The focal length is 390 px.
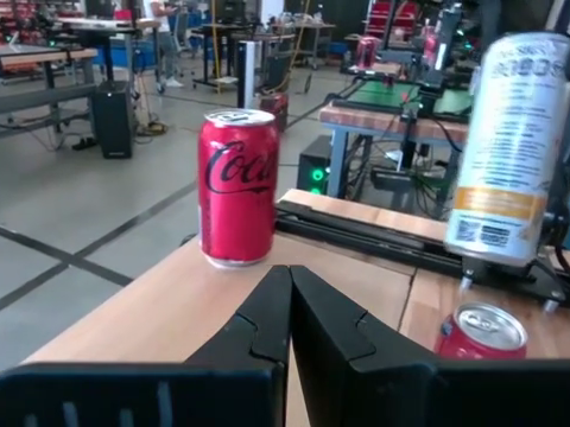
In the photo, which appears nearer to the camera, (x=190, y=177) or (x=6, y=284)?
(x=6, y=284)

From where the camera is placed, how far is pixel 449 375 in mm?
36

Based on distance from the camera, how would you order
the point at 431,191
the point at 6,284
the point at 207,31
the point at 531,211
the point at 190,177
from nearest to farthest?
the point at 531,211 < the point at 6,284 < the point at 431,191 < the point at 190,177 < the point at 207,31

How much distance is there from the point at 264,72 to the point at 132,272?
3.485m

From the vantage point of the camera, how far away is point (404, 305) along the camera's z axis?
0.540 meters

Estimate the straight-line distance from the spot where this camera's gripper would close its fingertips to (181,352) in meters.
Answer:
0.168

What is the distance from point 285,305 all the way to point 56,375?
50mm

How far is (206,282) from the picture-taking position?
0.311 meters

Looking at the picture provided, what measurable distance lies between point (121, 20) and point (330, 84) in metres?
2.933

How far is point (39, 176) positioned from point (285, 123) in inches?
96.60

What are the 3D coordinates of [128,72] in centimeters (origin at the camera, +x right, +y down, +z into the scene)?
(-182.7, -164.5, 435.7)

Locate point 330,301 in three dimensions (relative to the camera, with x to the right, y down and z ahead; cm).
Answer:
(0.9, 1.8, 8.1)

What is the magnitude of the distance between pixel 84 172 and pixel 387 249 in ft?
9.633

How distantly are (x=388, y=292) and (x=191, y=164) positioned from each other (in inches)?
115.88

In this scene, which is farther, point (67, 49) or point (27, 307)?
point (67, 49)

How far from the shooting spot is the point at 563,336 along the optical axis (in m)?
0.510

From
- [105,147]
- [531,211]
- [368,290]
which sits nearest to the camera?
[531,211]

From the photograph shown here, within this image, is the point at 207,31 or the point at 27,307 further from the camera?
the point at 207,31

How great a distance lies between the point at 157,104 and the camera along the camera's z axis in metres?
4.892

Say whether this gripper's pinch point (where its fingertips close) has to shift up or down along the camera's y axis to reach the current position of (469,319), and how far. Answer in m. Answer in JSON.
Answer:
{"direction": "down", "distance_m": 0.071}

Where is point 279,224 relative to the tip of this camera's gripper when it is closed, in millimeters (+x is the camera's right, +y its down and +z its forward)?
(-13, 0, 574)

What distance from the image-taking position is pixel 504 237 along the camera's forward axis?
27.6cm

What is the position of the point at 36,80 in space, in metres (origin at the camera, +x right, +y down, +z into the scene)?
(-2.466, -1.327, 3.611)

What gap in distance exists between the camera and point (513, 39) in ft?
0.911

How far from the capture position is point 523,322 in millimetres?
529

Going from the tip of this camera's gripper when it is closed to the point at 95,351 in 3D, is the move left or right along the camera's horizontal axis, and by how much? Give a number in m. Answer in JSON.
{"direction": "left", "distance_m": 0.124}

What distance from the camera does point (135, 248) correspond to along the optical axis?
209.6 centimetres
